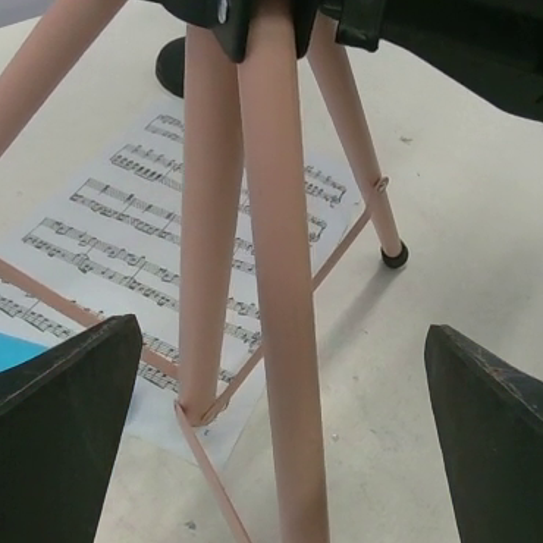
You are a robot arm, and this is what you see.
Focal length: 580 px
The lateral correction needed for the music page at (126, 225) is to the left.
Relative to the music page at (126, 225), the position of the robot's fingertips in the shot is lower.
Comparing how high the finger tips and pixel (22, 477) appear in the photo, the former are higher.
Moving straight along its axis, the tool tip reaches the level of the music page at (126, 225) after 0.21 m.
